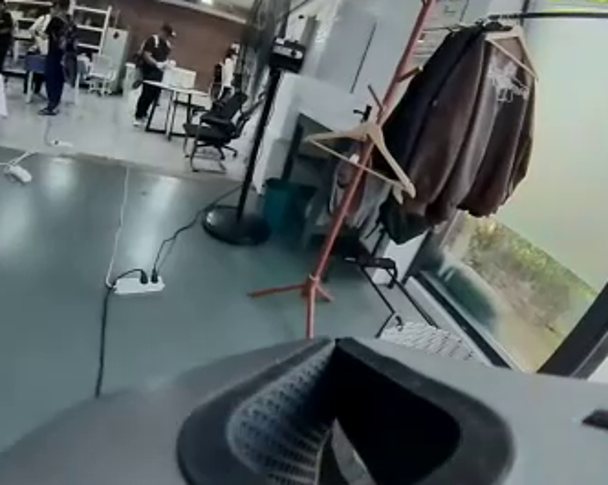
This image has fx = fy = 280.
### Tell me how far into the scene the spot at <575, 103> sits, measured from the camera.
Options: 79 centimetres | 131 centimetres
79 centimetres

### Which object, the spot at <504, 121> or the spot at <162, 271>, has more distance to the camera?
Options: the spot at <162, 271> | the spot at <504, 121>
the spot at <162, 271>

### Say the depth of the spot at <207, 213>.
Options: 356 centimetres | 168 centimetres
168 centimetres

